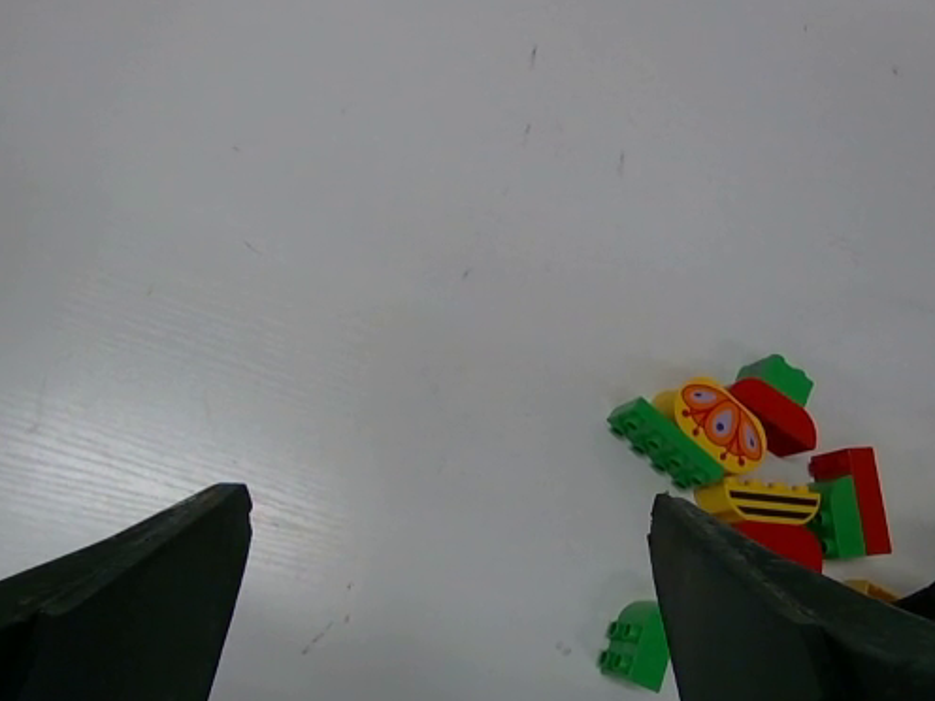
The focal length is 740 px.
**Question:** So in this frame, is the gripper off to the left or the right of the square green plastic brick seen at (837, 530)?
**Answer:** left

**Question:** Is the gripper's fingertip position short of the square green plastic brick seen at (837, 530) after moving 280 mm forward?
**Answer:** nope

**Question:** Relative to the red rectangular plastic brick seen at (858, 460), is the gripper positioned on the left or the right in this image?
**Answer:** left

